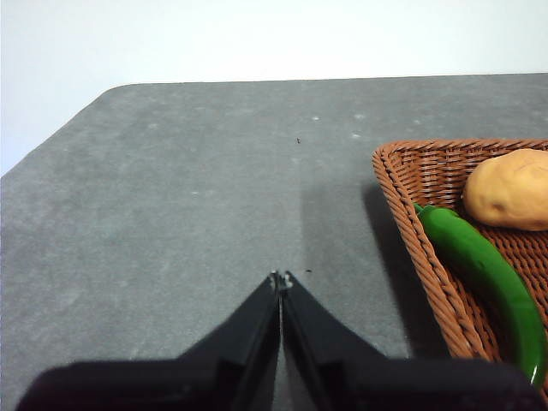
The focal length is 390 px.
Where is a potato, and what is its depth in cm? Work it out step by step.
Position in the image: (513, 191)
Edge pixels: (504, 154), (504, 226)
Apparent size = 226 - 154 = 72 px
True size ≈ 5.7 cm
Distance = focal length × true size / apparent size = 390 × 5.7 / 72 = 30.9 cm
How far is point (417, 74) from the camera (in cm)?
75.8
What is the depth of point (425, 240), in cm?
23.4
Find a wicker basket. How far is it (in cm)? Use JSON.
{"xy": [402, 196], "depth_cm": 27.7}
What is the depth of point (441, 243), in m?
0.280
